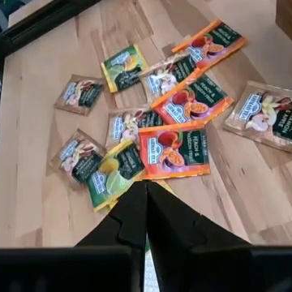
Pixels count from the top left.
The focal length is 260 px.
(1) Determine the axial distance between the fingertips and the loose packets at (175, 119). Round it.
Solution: 21 centimetres.
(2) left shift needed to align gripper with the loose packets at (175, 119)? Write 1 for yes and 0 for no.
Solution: 0
